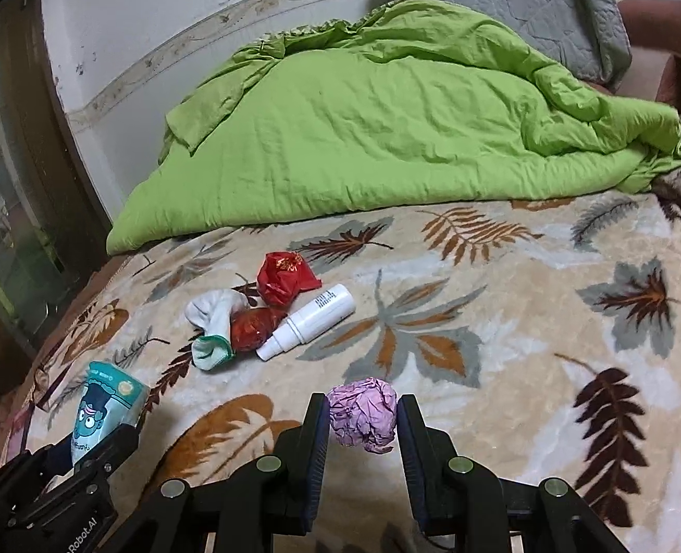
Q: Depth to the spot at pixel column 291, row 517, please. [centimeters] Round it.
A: 6 centimeters.
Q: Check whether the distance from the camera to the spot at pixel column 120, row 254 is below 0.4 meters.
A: Nope.
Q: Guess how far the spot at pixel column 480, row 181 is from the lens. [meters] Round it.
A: 0.43 meters.
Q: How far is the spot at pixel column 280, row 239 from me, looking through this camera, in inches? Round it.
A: 19 inches.
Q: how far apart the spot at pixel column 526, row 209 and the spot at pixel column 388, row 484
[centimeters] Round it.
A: 40 centimeters.
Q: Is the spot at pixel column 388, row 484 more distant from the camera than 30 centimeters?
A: Nope.
